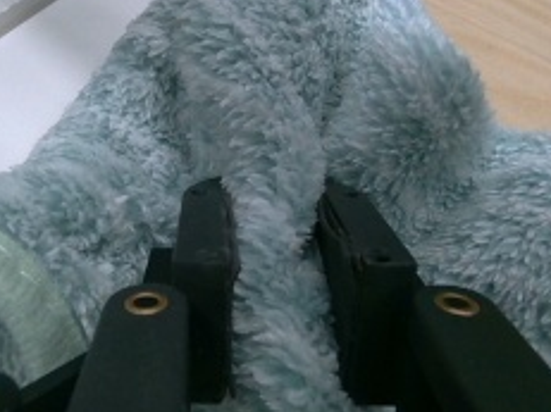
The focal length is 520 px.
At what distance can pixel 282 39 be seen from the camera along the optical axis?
107mm

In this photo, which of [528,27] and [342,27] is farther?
[528,27]

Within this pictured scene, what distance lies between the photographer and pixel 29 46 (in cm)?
15.3

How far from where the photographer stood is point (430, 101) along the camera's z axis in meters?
0.121

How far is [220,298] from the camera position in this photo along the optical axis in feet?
0.251

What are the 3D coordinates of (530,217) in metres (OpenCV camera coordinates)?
(0.057, 0.003, 0.123)

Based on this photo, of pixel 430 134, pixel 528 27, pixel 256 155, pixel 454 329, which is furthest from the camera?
pixel 528 27

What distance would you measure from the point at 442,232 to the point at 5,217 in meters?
0.095

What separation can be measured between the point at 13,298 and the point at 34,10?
4.45 inches

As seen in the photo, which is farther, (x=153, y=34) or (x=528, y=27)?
(x=528, y=27)

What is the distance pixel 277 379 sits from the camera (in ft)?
0.270

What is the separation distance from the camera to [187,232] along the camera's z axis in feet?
0.275

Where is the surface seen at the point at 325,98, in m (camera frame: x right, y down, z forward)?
(0.011, -0.025, 0.120)

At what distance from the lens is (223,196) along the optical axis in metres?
0.099

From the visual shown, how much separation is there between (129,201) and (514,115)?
4.65 inches

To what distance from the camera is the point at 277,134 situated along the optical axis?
4.04 inches

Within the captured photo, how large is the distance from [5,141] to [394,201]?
0.331 ft

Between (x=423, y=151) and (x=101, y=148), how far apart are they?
0.245ft

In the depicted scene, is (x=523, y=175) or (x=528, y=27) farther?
(x=528, y=27)

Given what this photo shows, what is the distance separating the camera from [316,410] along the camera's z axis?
83 millimetres

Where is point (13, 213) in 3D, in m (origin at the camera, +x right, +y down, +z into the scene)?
(-0.050, 0.001, 0.095)

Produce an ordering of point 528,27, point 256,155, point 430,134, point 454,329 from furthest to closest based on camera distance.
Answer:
point 528,27, point 430,134, point 256,155, point 454,329
